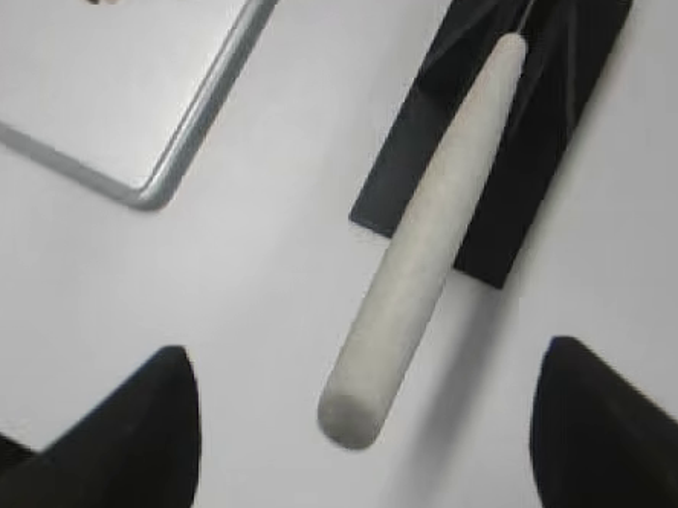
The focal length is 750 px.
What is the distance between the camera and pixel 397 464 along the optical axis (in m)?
0.34

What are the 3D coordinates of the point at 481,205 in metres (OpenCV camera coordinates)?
(0.067, -0.023, 0.350)

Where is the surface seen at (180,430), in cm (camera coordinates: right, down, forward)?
(-2.2, 2.5, 10.9)

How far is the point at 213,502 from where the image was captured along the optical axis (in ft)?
1.15

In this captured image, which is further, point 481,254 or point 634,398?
point 481,254

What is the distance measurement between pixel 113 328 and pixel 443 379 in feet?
0.51

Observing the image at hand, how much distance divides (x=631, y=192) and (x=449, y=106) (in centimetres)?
9.5

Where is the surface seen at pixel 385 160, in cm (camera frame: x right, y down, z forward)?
(2.2, -4.4, 35.5)

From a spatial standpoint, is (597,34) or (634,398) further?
(597,34)

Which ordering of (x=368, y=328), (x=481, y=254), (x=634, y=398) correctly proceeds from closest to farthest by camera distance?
(x=634, y=398) → (x=368, y=328) → (x=481, y=254)

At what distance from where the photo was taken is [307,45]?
0.37 meters

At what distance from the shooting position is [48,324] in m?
0.36

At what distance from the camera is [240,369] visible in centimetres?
35.4

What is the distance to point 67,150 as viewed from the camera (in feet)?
1.20

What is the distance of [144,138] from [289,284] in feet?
0.32

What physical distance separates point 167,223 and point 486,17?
0.592 feet

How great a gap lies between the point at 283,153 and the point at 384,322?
0.582ft

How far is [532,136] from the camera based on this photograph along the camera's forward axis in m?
0.35

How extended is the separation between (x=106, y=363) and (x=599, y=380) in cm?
29.8

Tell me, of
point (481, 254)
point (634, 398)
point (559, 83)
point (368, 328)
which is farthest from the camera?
point (481, 254)

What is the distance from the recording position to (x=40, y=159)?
36.5cm

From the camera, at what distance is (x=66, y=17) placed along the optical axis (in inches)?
14.56

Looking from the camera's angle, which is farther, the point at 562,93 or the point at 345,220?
the point at 345,220
